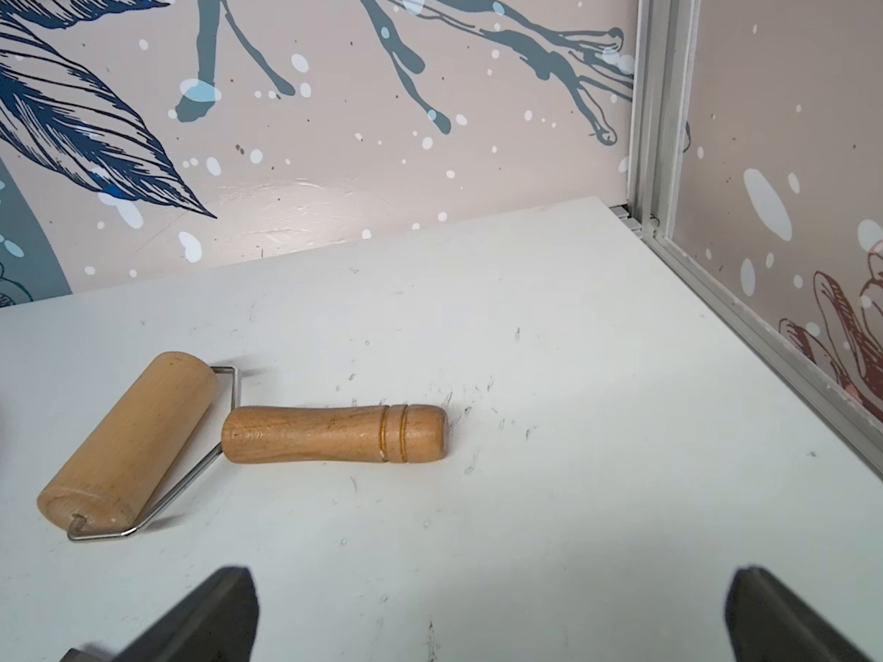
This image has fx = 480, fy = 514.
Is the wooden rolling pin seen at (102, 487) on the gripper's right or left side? left
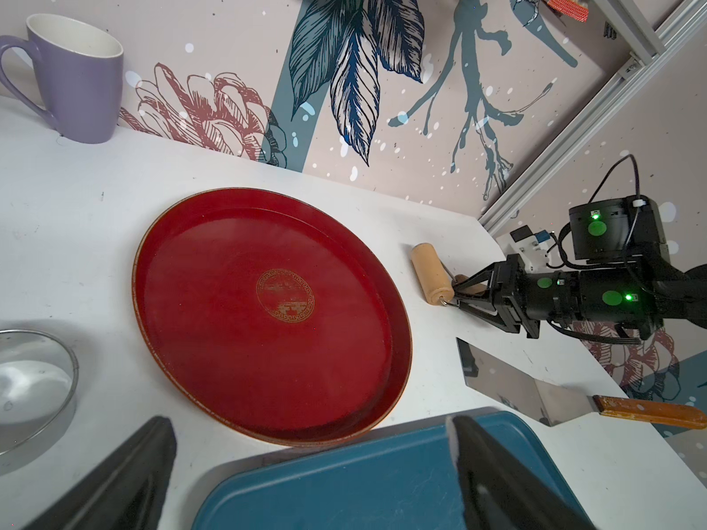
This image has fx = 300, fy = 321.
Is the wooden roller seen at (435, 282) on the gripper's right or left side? right
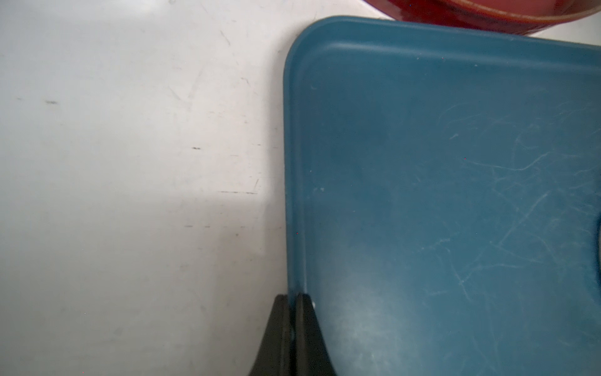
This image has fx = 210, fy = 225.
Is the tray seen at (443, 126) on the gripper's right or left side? right
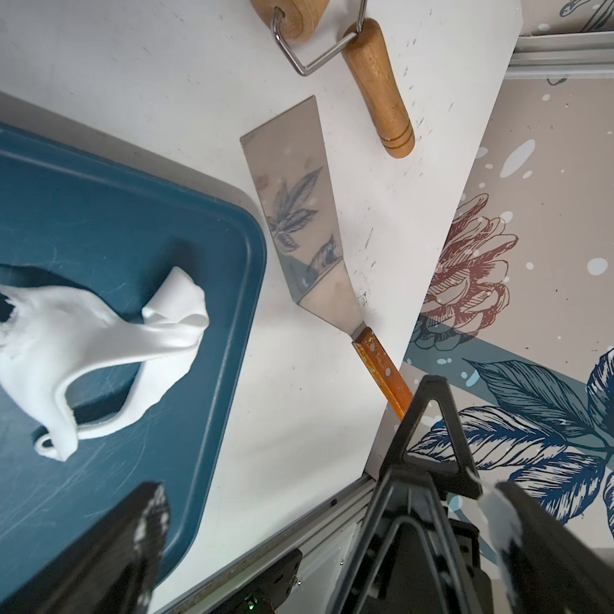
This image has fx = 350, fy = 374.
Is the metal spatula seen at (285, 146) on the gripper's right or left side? left
